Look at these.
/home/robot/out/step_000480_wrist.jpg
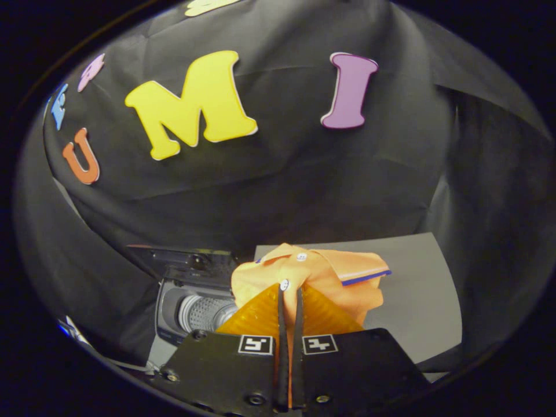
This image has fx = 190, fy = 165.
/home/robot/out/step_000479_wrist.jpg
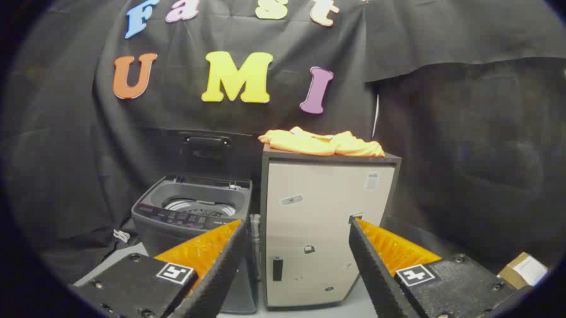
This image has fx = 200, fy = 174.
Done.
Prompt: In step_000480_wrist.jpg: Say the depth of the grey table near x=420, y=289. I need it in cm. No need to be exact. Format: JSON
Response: {"answer_cm": 24}

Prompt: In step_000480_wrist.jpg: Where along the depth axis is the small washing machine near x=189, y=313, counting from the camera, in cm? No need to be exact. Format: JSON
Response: {"answer_cm": 52}

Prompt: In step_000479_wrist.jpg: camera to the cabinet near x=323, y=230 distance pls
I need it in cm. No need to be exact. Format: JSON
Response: {"answer_cm": 57}

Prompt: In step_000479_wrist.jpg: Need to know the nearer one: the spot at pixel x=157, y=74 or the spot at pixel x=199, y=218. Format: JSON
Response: {"answer": "spot at pixel x=199, y=218"}

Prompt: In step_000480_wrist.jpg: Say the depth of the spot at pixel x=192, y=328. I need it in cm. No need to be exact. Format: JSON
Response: {"answer_cm": 47}

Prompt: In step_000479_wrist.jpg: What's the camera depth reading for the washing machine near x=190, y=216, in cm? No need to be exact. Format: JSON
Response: {"answer_cm": 55}

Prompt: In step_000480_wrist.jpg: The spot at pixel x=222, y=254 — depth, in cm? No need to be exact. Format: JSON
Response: {"answer_cm": 37}

